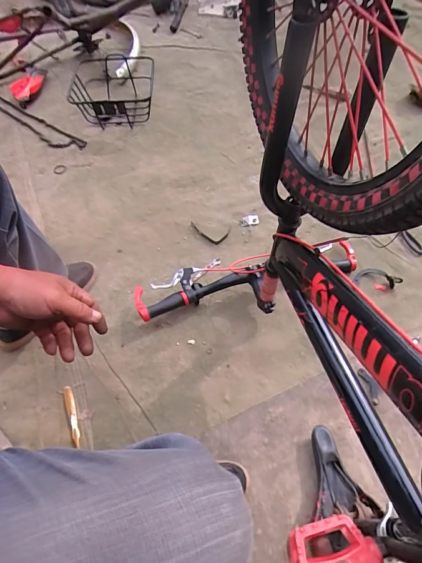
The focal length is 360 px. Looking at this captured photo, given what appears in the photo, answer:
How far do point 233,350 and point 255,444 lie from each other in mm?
198

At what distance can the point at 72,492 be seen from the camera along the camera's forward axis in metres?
0.273

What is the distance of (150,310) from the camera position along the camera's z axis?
0.816 m

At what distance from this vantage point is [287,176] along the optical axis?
50.8 cm

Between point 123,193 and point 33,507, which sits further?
point 123,193

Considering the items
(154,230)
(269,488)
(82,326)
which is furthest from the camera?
(154,230)

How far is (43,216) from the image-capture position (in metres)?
1.013

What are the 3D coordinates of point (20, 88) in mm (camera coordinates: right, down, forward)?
(-691, -703, 1287)

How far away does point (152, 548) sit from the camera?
0.784 ft

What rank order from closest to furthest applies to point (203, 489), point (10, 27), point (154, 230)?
point (203, 489)
point (154, 230)
point (10, 27)

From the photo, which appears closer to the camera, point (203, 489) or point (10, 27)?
point (203, 489)

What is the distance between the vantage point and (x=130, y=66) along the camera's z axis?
4.226 ft

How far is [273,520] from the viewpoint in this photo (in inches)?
25.07

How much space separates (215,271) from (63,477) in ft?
2.065

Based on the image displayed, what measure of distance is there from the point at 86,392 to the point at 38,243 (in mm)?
331

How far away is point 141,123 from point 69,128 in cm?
23.7

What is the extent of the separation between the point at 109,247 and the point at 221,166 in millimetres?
404

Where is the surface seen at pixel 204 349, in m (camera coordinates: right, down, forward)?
(-0.015, 0.153, 0.807)

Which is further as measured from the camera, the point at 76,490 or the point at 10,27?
the point at 10,27

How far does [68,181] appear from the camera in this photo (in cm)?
108.3

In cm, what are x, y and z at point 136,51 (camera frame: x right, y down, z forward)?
(-33.0, -101.7, 156.2)

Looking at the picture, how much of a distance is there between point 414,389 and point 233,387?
1.489 feet

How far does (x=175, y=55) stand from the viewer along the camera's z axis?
135.3 cm
